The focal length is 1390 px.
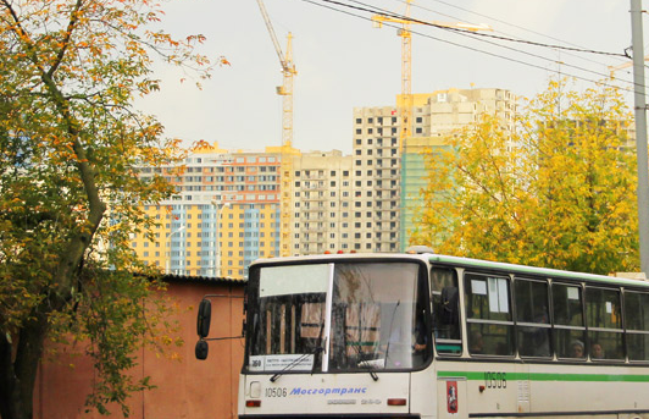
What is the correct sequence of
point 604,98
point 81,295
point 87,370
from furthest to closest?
point 604,98, point 87,370, point 81,295

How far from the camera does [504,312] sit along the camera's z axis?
1735 cm

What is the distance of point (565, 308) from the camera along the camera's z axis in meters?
18.7

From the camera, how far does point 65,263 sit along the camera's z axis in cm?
1833

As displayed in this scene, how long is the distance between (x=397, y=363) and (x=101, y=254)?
5389mm

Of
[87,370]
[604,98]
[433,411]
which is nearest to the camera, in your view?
[433,411]

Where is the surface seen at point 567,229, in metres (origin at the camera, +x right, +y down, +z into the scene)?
(6.32, 0.51, 35.70)

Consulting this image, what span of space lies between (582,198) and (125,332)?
1974cm

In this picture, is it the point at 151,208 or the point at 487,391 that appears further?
the point at 151,208

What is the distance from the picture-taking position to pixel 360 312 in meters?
16.0

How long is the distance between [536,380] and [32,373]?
673cm

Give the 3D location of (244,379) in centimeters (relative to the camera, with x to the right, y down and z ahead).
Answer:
(-93, 199, 1639)

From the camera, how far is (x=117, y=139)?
60.3ft

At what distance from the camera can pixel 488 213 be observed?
3818 centimetres

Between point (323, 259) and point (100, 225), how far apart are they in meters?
4.11

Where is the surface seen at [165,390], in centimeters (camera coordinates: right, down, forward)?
(-282, 322, 2508)

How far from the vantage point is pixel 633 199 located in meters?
36.8

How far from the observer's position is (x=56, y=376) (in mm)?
22945

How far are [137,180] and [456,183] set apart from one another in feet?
71.3

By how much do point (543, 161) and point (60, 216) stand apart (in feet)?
72.9

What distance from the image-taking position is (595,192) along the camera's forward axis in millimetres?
36740

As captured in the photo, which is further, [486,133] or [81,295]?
[486,133]

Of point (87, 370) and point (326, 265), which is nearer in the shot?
point (326, 265)
